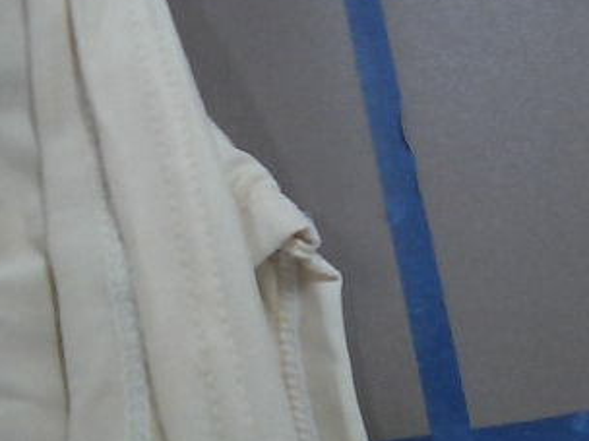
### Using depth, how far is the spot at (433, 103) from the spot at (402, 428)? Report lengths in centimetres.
About 8.6 centimetres, straight-line.

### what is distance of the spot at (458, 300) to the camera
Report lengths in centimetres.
That's 22.3 centimetres.

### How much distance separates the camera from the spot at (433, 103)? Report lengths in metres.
0.239 metres, roughly.

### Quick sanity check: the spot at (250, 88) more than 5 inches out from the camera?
Yep

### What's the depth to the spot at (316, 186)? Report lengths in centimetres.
About 23.3 centimetres.

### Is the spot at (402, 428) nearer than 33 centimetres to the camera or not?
Yep

